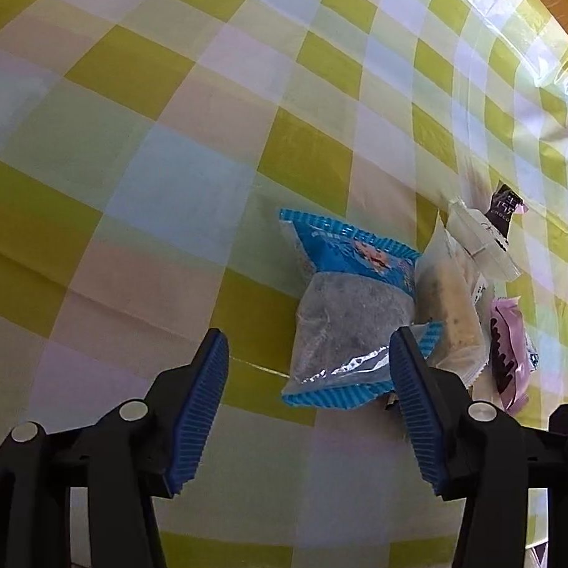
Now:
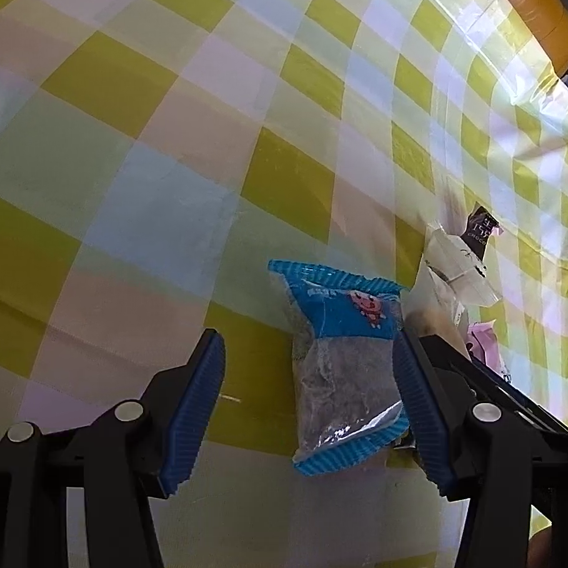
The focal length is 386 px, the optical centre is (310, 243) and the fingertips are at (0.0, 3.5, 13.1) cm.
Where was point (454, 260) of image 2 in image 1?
[474, 233]
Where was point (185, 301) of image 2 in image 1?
[201, 268]
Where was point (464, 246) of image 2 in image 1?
[485, 220]
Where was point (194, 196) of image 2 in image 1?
[211, 171]
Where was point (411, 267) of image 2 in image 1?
[428, 234]
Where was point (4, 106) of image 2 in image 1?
[28, 95]
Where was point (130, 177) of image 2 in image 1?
[149, 155]
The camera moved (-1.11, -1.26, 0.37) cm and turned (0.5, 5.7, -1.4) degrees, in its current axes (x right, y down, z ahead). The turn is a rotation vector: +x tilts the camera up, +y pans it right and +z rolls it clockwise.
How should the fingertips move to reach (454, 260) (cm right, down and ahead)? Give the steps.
Same point in image 1: (474, 233)
Lens distortion: too large to triangulate
Depth ≈ 23.5 cm
Right of the camera ≈ 9.2 cm
Down from the camera ≈ 1.1 cm
From the fingertips = (right, down, depth) - fingertips = (9.2, 1.1, 23.5) - (0.0, 3.5, 13.1) = (9.2, -2.4, 10.4) cm
Would the fingertips close on that exact spot? no
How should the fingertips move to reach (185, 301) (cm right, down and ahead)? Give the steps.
Same point in image 1: (201, 268)
Lens distortion: small
Without the rotation = (201, 268) rotated by (-0.5, -5.7, 1.4) degrees = (157, 269)
Shift in y = 269 - 301 = -32 px
Pixels from centre = 269 - 243 = 26 px
Depth = (focal length × move down - pixels from centre × move ahead) / shift = (386 × (-1.26) - 26 × 0.37) / (-32) = (-486.36 - 9.62) / (-32) = -495.98 / (-32) = 15.5 cm
Right of the camera ≈ -5.2 cm
Down from the camera ≈ 2.4 cm
From the fingertips = (right, down, depth) - fingertips = (-5.2, 2.4, 15.5) - (0.0, 3.5, 13.1) = (-5.2, -1.1, 2.4) cm
Would the fingertips close on that exact spot? no
